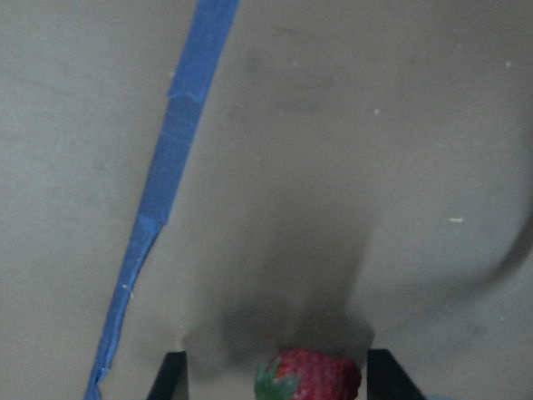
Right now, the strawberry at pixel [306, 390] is 3.1 cm from the gripper tips.
